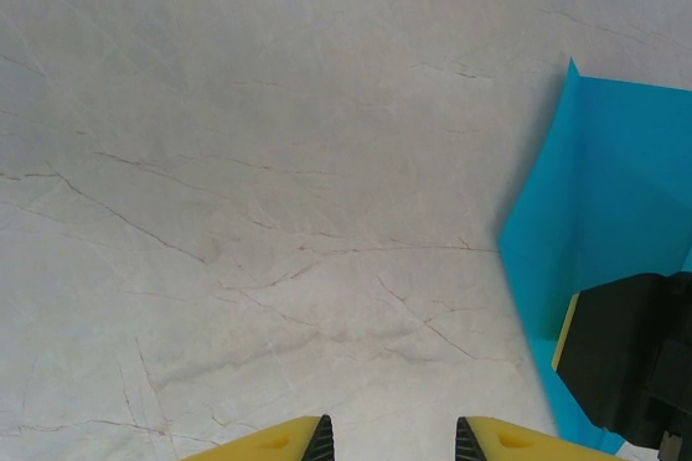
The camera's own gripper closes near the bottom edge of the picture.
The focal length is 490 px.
left or right from the gripper to the paper plane at (626, 196):
Right
end effector advance needed to reach the paper plane at (626, 196):
7 inches
